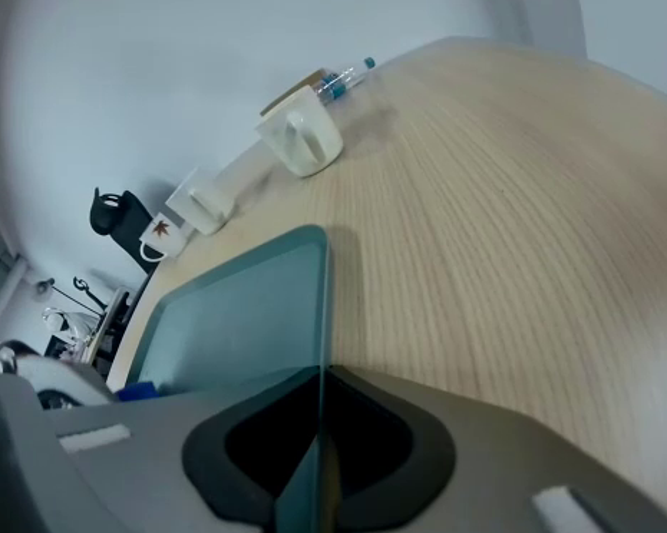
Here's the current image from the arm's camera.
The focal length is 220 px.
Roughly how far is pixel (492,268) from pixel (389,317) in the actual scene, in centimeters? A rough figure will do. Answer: Somewhere around 6 centimeters.
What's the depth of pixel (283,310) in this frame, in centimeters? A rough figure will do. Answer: About 15 centimeters from the camera.
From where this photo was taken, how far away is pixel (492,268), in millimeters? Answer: Pixel (492,268) sits about 93 millimeters away.
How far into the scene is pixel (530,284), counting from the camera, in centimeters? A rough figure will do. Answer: The depth is 8 centimeters.
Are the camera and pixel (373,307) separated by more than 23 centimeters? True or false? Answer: false
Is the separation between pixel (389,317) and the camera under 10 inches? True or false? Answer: true
